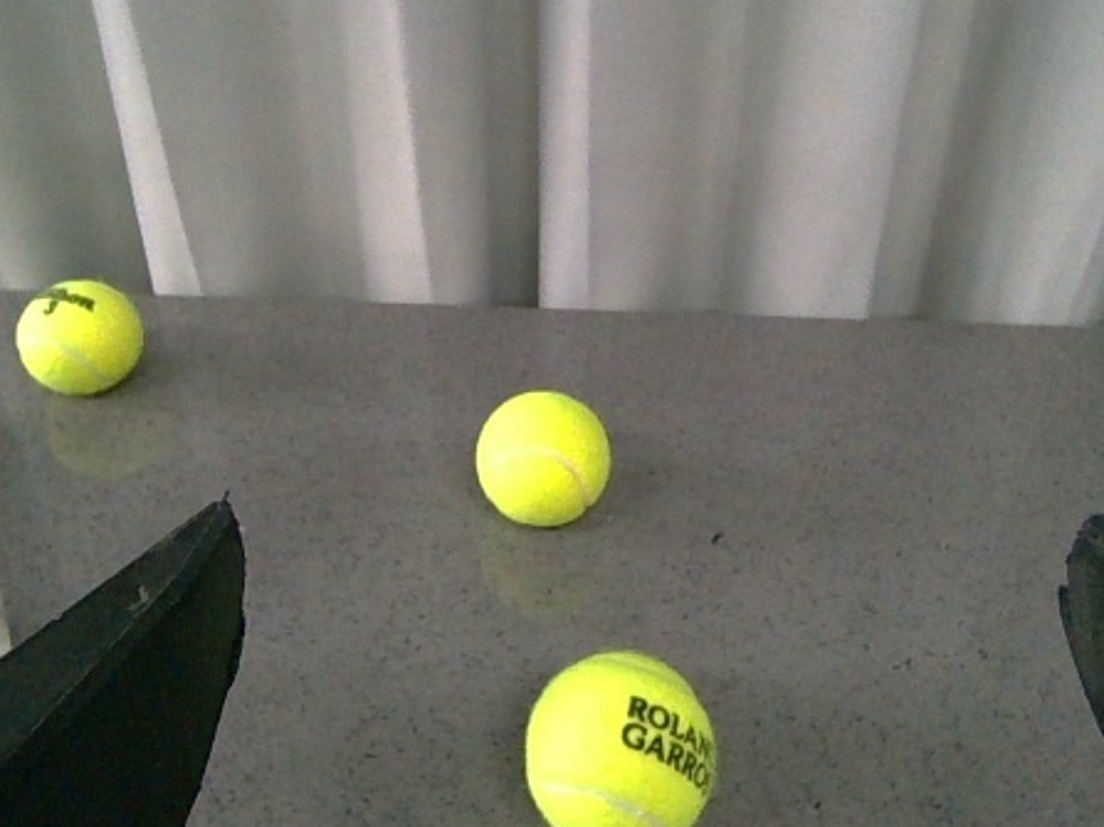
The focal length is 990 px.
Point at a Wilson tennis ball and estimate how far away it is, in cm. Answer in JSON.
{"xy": [80, 329], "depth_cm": 57.6}
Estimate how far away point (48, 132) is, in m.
0.688
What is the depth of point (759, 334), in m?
0.691
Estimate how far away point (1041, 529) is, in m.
0.514
